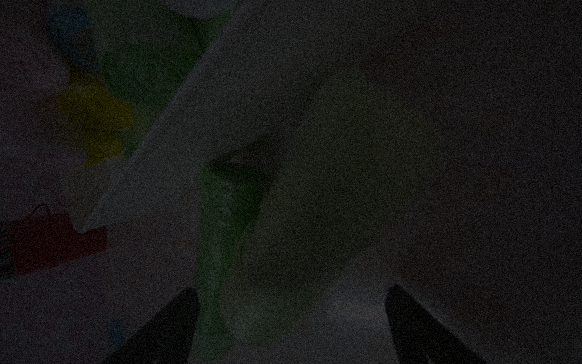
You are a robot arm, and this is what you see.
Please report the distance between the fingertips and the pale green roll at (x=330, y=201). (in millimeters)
51 millimeters
